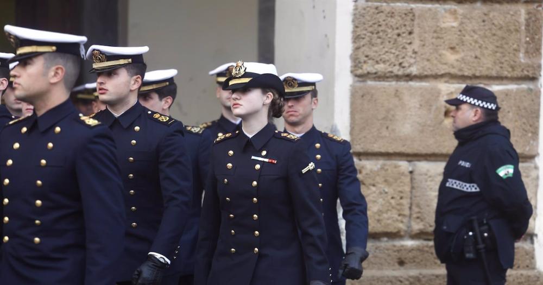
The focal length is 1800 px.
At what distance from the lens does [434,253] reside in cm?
1219

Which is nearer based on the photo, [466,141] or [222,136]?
[222,136]

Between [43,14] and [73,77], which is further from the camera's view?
[43,14]

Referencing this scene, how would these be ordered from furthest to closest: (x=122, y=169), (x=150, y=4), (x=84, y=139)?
1. (x=150, y=4)
2. (x=122, y=169)
3. (x=84, y=139)

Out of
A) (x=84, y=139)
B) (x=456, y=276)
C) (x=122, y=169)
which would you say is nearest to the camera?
(x=84, y=139)

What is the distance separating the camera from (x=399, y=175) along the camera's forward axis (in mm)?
11930

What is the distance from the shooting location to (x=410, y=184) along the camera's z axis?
39.3 ft

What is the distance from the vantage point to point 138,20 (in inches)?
555

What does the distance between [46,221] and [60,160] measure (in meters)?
0.22

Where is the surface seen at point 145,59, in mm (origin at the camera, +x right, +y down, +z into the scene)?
(-978, -642, 14008)

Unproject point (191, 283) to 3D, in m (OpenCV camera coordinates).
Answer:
(-0.45, 0.79, 10.03)

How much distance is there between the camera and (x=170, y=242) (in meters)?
8.02

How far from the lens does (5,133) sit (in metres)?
6.73

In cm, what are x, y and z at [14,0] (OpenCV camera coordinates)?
(-221, -123, 1554)

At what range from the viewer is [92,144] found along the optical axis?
643cm

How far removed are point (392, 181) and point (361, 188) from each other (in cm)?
21

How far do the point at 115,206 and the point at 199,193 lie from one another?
3.86m

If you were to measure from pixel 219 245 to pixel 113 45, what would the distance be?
6.30 meters

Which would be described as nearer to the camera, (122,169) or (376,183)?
(122,169)

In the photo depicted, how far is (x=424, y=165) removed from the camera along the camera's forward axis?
39.6 ft

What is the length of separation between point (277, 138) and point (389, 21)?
3812mm

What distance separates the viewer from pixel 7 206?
6.50m

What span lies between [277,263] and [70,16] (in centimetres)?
764
